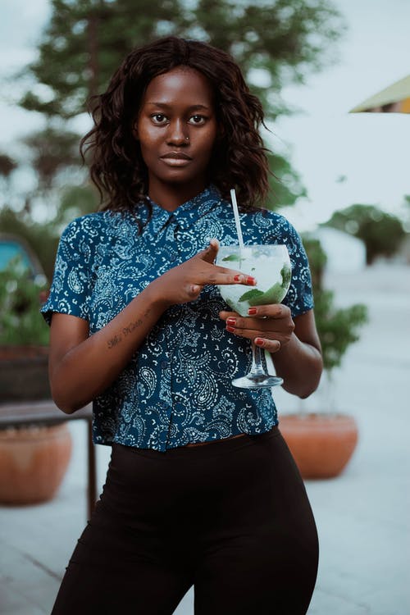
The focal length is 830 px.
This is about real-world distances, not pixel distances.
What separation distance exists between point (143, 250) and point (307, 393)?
1.59ft

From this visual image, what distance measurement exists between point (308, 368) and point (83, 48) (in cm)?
1090

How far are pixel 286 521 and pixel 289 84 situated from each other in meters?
9.67

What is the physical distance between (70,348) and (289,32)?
10.7m

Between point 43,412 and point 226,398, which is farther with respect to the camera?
point 43,412

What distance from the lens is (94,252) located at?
5.56 feet

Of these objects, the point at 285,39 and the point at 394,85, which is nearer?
the point at 394,85

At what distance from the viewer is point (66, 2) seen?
1155 centimetres

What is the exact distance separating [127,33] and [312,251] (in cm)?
657

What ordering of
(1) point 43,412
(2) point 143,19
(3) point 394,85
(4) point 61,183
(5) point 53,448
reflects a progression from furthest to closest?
(4) point 61,183 > (2) point 143,19 > (5) point 53,448 > (1) point 43,412 > (3) point 394,85

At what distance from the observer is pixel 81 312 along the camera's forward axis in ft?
5.45

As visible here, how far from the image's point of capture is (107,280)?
1660 millimetres

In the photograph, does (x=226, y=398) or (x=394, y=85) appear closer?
(x=226, y=398)

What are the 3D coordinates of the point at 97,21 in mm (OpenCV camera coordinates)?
(-1456, -3887, 11281)

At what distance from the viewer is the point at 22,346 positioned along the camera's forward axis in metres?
4.02

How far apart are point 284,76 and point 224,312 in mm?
9870

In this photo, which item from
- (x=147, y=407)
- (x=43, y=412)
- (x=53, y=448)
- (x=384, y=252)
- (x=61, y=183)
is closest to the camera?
(x=147, y=407)

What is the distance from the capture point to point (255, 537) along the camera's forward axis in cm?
158

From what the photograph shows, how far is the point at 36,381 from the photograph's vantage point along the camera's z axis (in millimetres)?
3484

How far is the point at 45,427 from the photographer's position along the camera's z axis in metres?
4.79

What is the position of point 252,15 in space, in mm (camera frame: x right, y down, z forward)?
(673, -4103, 11641)

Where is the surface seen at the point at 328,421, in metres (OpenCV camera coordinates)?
(0.78, 0.72, 5.21)

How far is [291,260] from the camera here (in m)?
1.74
